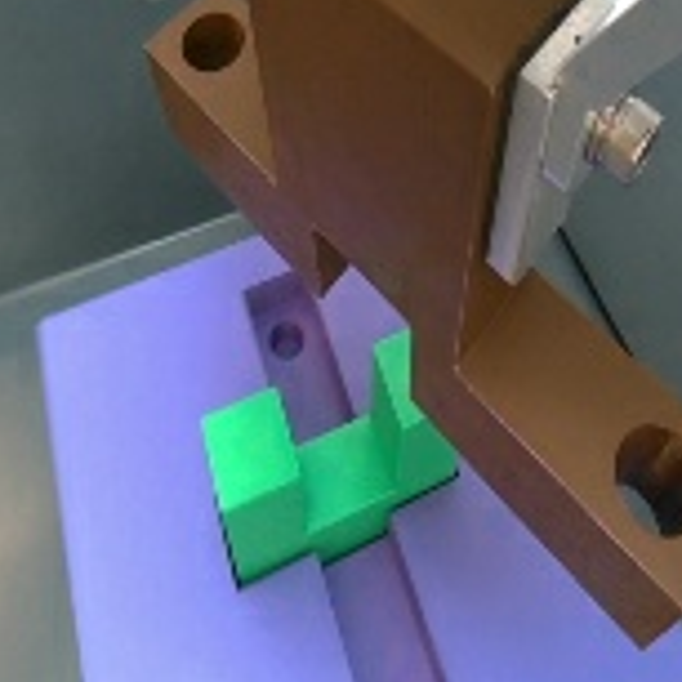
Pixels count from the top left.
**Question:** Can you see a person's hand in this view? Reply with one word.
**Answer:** No

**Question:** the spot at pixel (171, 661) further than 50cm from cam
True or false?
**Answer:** false

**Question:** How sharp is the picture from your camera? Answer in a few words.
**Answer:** Slightly soft and low-resolution

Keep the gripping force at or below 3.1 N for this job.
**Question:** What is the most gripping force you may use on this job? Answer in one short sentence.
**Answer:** I may use at most 3.1 N of gripping force.

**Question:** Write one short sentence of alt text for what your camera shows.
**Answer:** A brown metal-like part hangs over a bright green notched block sitting on a grooved purple-blue surface.

